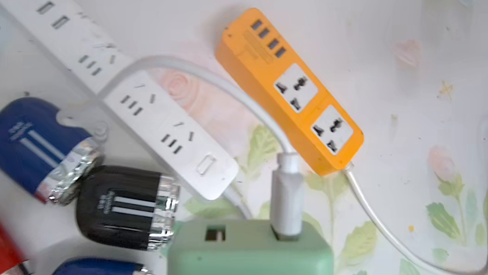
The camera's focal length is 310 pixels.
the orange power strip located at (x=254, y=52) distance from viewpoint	28 centimetres
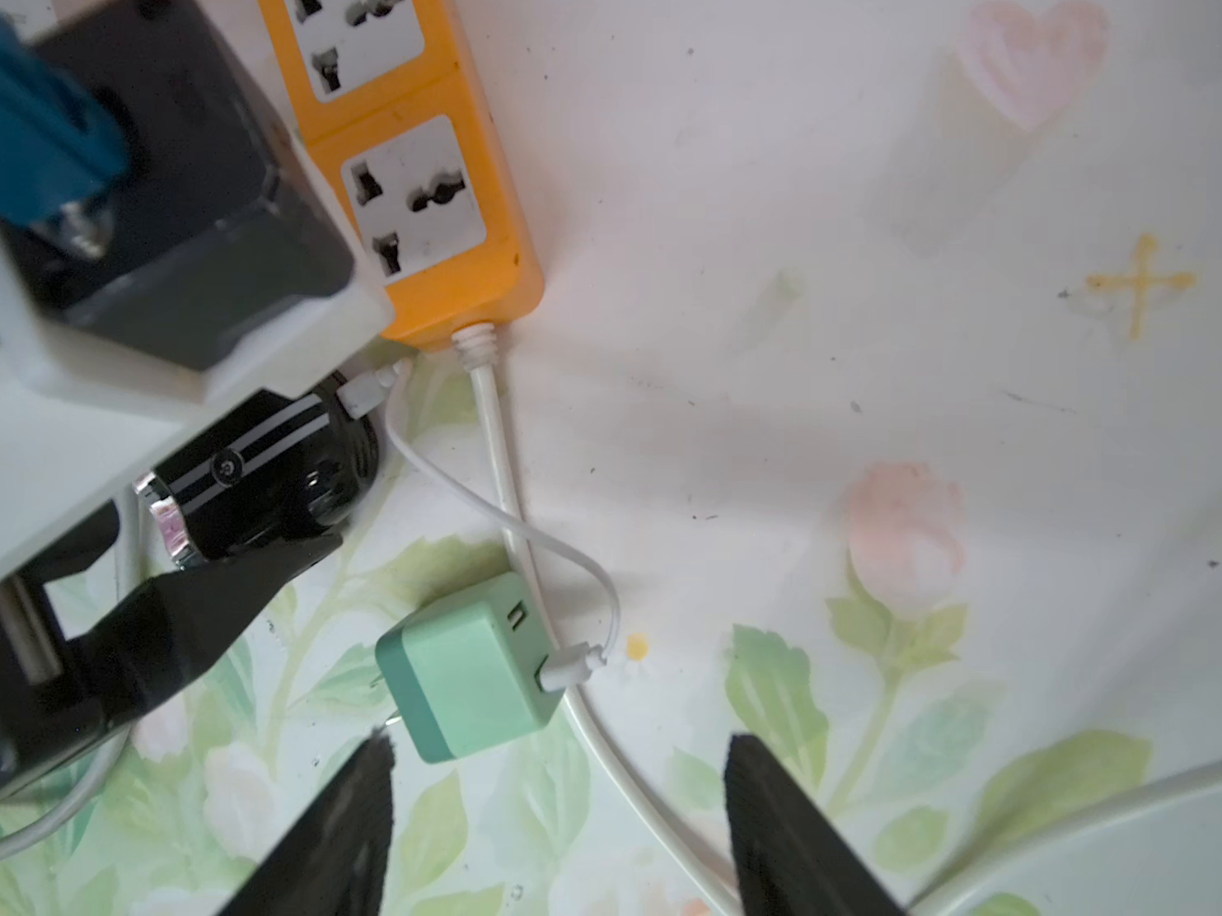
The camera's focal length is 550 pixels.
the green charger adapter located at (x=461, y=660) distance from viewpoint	16 centimetres
